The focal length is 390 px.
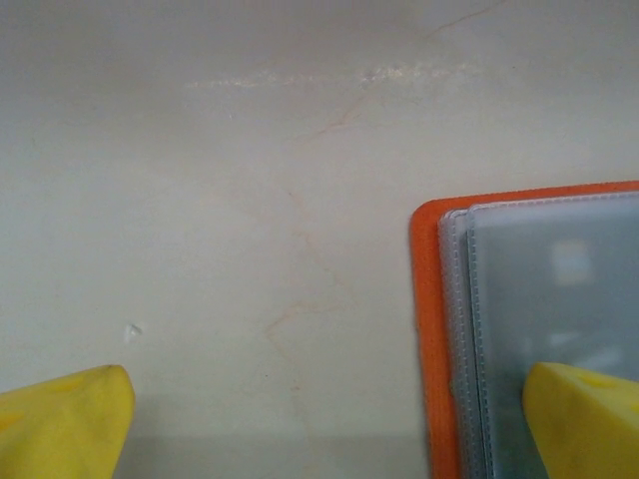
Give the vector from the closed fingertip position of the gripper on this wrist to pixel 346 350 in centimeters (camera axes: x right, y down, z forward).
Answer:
(0.6, -0.4, 1.6)

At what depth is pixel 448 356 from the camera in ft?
0.350

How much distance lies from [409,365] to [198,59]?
0.359ft

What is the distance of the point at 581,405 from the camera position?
7.4 centimetres

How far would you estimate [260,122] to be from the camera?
11.6 cm

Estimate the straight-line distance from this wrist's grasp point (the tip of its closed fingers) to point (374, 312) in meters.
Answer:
0.026

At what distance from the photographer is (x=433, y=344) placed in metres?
0.107

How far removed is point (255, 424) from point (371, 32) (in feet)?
0.390

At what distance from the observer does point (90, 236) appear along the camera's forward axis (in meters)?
0.115

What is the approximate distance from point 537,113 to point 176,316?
120 mm

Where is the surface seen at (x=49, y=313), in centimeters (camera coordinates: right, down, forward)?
(-7.9, 2.2, 11.4)

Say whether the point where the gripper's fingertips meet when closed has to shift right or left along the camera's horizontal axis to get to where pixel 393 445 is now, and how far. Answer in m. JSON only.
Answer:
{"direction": "right", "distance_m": 0.019}

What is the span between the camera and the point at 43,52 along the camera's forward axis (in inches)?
4.75

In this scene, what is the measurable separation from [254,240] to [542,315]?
0.081 metres

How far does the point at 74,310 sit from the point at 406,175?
0.104m

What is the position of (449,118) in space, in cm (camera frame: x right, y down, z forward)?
(3.8, -3.5, 11.4)

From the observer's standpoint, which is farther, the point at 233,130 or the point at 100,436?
the point at 233,130

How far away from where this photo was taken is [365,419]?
4.23 inches

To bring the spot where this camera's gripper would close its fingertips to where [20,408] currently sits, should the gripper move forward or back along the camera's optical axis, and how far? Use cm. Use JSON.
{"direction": "back", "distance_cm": 2.2}

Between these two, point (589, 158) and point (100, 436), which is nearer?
point (100, 436)

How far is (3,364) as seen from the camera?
113 mm

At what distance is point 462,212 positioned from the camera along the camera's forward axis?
11.0 centimetres

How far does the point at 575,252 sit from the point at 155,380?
12.2 cm

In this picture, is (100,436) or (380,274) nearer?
(100,436)

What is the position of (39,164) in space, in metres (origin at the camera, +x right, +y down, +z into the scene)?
(-0.085, -0.023, 0.118)
